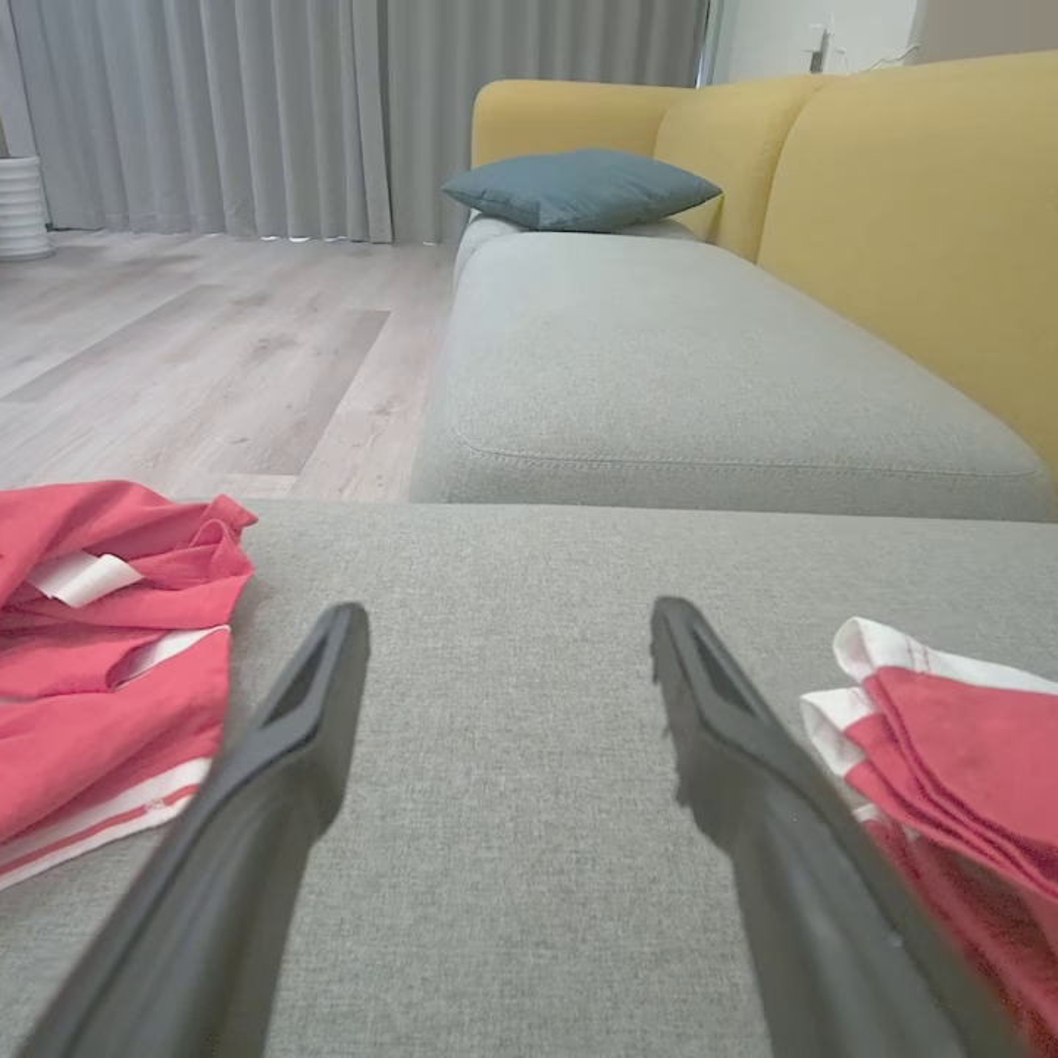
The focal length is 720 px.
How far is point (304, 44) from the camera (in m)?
3.097
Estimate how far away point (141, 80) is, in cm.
316.9
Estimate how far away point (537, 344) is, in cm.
74.9
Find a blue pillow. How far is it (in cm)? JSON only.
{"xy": [581, 187], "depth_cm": 153.9}
